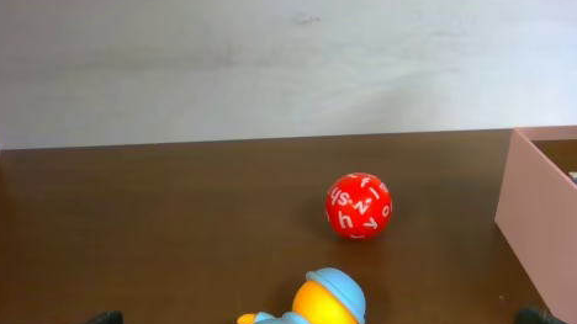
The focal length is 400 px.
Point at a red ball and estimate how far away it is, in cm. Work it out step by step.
Position in the image: (359, 205)
Edge pixels: (326, 205), (391, 205)
Apparent span = 391 − 326 = 65 px
Physical span ≈ 6.2 cm
Distance from the camera = focal length × physical span ÷ apparent span = 400 × 6.2 ÷ 65 = 38.2 cm
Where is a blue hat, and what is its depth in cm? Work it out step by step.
Position in the image: (334, 280)
Edge pixels: (319, 269), (364, 309)
Apparent span = √((364 − 319)² + (309 − 269)²) = 60 px
Physical span ≈ 4.3 cm
Distance from the camera = focal length × physical span ÷ apparent span = 400 × 4.3 ÷ 60 = 28.7 cm
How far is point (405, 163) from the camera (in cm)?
54.6
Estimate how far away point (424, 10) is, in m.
0.550
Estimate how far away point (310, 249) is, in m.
0.397
